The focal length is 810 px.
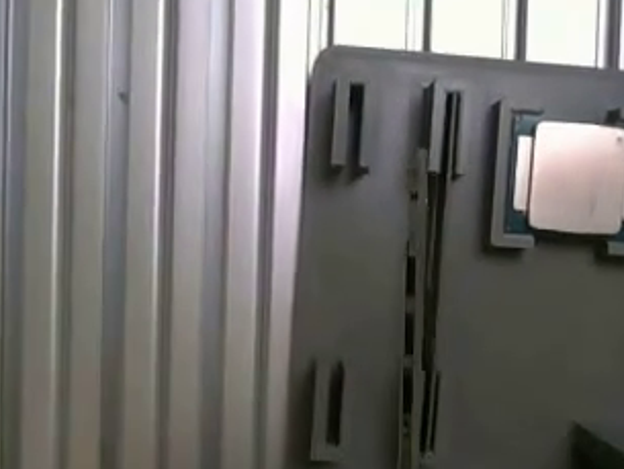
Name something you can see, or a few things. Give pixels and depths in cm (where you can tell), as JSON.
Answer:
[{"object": "grey holder tray", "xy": [502, 377], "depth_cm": 32.0}, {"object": "ram", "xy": [412, 295]}, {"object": "processor chip", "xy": [577, 175], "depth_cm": 30.8}]

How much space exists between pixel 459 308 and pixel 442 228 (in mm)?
33

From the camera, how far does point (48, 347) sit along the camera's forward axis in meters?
0.323

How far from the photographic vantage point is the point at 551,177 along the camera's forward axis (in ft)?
1.011

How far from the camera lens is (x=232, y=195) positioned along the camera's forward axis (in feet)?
1.074

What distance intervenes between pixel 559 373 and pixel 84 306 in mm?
193

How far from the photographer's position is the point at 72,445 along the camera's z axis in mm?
322

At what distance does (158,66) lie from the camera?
329 mm

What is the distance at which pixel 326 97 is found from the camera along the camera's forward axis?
0.323 meters

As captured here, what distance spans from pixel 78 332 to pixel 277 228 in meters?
0.090

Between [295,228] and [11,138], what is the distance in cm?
11.9

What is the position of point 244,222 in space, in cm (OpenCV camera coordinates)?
(-2.7, -0.5, 32.7)

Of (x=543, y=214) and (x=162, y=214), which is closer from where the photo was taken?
(x=543, y=214)

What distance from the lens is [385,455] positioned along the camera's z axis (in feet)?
1.040

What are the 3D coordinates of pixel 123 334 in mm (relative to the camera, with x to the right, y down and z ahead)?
(-75, 41, 324)

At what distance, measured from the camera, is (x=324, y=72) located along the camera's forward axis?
1.060 feet
